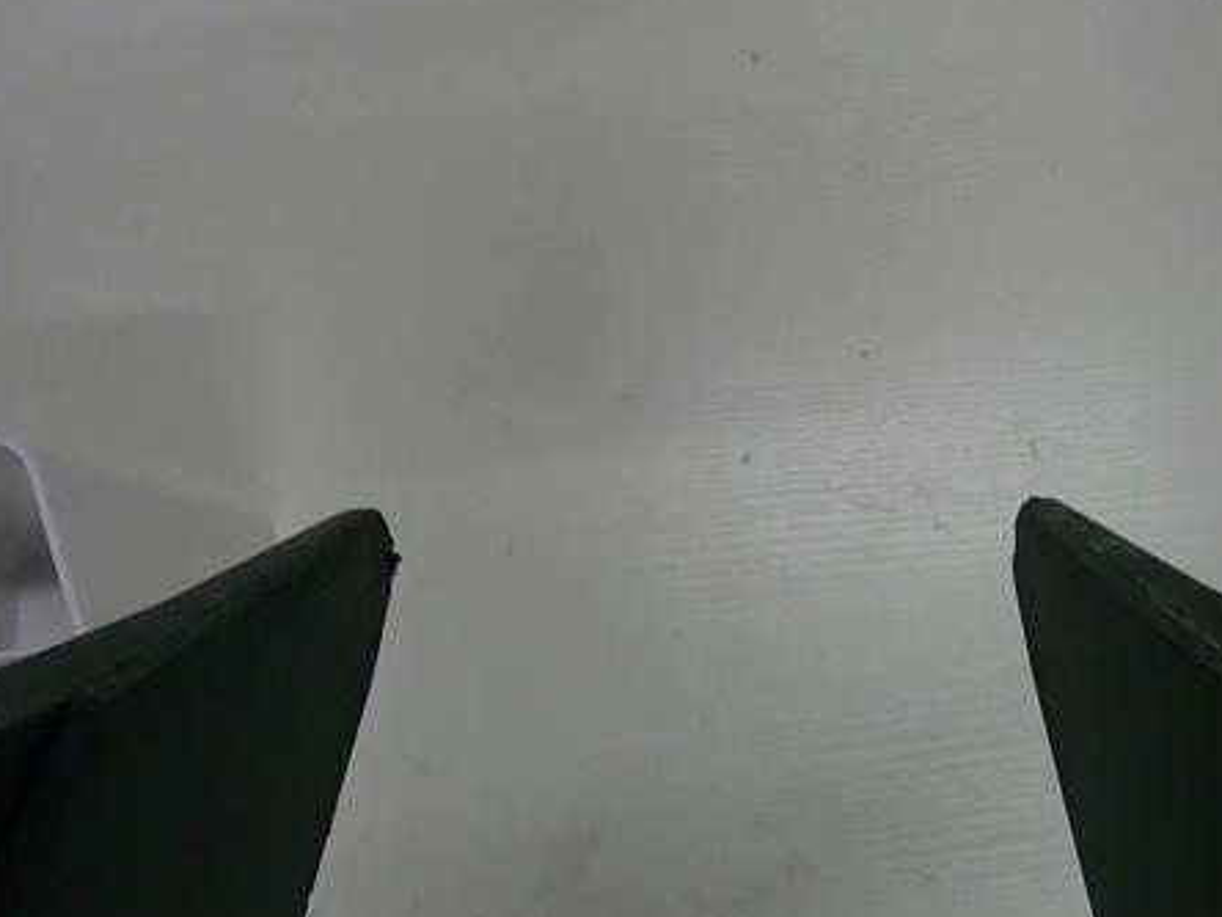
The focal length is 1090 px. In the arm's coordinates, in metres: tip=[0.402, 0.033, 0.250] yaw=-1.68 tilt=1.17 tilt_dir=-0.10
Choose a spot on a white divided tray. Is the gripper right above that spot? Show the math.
White divided tray: at (1, 546)
Going straight down, the gripper lands at: (750, 638)
Error right in the image ≈ -0.240 m
Error up in the image ≈ 0.029 m
Image right, in the arm's axes = (cos(yaw), sin(yaw)) = (cos(-1.68), sin(-1.68)) = (-0.109, -0.994)
Image up, in the arm's axes = (-sin(yaw), cos(yaw)) = (0.994, -0.109)
Move = error right × image right + error up × image up = -0.240 × (-0.109, -0.994) + 0.029 × (0.994, -0.109) = (0.055, 0.235) m
New position = tip + move = (0.402, 0.033) + (0.055, 0.235) = (0.457, 0.268) m
Length of the move = √(0.055² + 0.235²) = 0.241 m
Lined up (within 0.02 m)? 0.241 ≥ 0.02, so no
